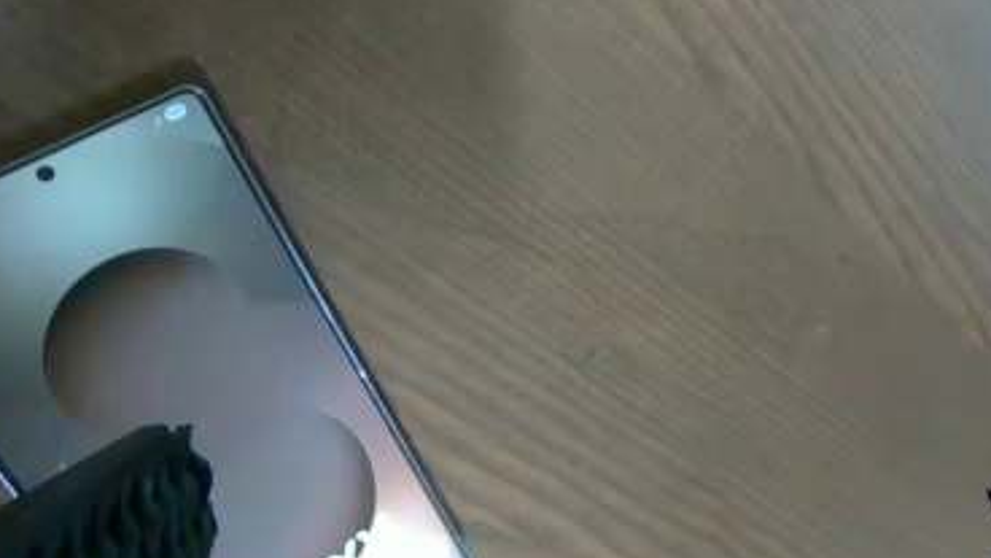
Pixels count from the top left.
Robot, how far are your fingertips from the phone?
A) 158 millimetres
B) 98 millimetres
A
